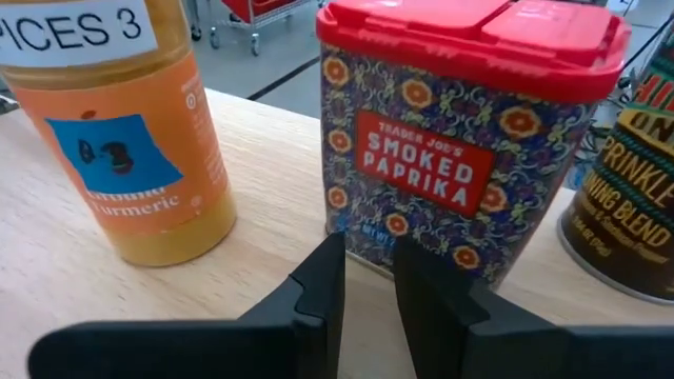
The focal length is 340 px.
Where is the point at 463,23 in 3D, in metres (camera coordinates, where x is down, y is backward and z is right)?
(-0.032, -0.064, 0.024)

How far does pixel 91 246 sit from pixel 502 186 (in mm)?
144

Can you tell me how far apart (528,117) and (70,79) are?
97 millimetres

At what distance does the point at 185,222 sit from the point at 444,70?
0.093 metres

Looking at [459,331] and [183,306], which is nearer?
[459,331]

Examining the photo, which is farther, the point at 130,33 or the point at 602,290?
the point at 602,290

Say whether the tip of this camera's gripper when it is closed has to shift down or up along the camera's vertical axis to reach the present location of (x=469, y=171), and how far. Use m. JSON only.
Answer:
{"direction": "up", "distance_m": 0.023}

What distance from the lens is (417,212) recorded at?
3.54 inches

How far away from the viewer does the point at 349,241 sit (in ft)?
0.384

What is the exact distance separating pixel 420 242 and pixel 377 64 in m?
0.051

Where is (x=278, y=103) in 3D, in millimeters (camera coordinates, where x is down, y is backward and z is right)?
(-550, -2128, -375)

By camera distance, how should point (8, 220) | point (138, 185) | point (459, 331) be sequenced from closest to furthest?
point (459, 331)
point (138, 185)
point (8, 220)

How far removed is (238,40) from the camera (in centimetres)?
298.8

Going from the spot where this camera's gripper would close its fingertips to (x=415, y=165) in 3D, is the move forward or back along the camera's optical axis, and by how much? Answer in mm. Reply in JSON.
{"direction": "back", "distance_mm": 27}

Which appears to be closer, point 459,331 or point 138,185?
point 459,331

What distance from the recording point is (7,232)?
135 millimetres

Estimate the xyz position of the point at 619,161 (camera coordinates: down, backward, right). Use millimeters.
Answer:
(-9, -105, 88)

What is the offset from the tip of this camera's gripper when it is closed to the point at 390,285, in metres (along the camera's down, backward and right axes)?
(0.013, -0.006, 0.007)

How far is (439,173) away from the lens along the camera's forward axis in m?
0.079

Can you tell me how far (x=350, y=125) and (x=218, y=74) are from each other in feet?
8.719

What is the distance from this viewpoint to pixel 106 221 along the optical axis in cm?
10.9

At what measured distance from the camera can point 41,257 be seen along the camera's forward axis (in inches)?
4.96

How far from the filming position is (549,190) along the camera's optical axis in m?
0.070

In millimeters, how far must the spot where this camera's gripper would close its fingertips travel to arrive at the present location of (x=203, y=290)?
59

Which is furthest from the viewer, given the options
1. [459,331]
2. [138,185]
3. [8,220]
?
[8,220]

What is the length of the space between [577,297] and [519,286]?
0.059 ft

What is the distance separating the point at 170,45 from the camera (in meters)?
0.087
